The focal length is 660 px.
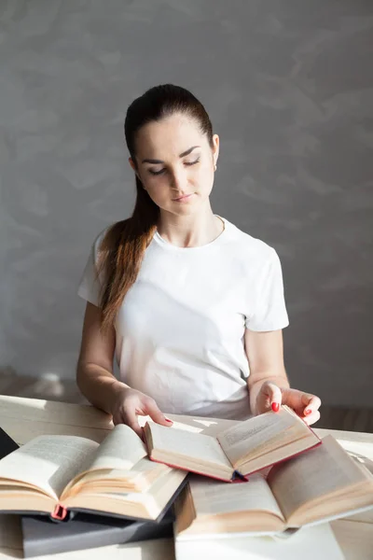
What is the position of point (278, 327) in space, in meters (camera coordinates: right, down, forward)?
(0.20, 0.10, 1.47)

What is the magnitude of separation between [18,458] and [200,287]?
2.11ft

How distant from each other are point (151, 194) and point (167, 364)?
1.21 feet

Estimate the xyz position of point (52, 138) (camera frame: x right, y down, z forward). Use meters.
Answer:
(-0.69, -0.72, 3.40)

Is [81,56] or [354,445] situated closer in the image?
[354,445]

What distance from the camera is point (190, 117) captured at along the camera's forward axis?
1398mm

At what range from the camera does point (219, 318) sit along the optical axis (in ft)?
4.71

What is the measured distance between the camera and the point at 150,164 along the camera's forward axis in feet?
4.52

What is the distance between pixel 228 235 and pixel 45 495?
825 mm

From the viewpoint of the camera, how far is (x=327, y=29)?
2945 millimetres

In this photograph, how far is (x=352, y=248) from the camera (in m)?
3.09

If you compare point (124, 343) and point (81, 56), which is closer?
point (124, 343)

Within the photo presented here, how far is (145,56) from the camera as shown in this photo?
321 centimetres

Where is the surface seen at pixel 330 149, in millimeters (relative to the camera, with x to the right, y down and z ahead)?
(657, -593, 3027)

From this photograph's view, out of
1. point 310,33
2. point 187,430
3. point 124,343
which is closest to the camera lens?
point 187,430

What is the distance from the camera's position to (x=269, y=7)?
118 inches

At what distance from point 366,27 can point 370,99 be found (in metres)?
0.31

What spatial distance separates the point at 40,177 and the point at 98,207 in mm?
351

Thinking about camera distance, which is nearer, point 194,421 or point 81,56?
point 194,421

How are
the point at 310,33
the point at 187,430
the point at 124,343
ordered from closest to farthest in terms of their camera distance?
the point at 187,430 < the point at 124,343 < the point at 310,33

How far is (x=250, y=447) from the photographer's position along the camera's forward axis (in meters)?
0.99

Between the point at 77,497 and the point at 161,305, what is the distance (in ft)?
2.19

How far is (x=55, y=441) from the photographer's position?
1.02 metres
